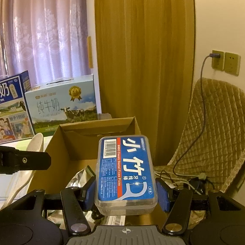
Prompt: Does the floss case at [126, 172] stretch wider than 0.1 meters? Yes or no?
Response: No.

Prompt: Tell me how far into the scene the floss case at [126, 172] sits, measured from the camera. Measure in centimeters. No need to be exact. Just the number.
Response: 13

